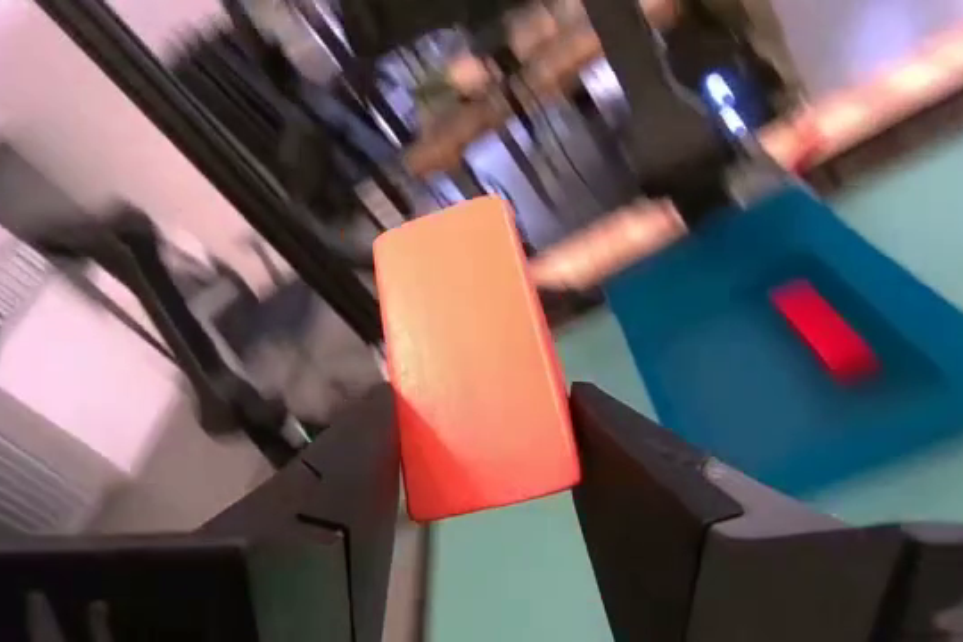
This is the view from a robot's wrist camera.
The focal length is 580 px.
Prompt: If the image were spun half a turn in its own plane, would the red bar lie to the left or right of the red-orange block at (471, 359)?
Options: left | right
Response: left

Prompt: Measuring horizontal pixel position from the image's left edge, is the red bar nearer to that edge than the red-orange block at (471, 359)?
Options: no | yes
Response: no

